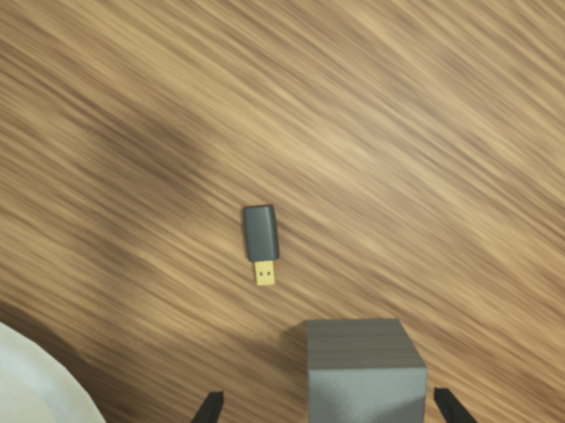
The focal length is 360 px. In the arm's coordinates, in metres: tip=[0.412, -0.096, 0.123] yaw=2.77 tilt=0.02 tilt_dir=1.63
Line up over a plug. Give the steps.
Plug: pixel (261, 241)
Where the gripper would land: (323, 342)
Offset right in the picture ≈ -0.028 m
Offset up in the picture ≈ 0.057 m
Picture right, in the arm's axes = (cos(yaw), sin(yaw)) = (cos(2.77), sin(2.77)) = (-0.932, 0.363)
Picture up, in the arm's axes = (-sin(yaw), cos(yaw)) = (-0.363, -0.932)
Move = offset right × picture right + offset up × picture up = -0.028 × (-0.932, 0.363) + 0.057 × (-0.363, -0.932) = (0.005, -0.063) m
New position = tip + move = (0.412, -0.096) + (0.005, -0.063) = (0.417, -0.159) m
Length of the move = √(0.005² + (-0.063)²) = 0.063 m
Lined up already (within 0.02 m)? 0.063 ≥ 0.02, so no
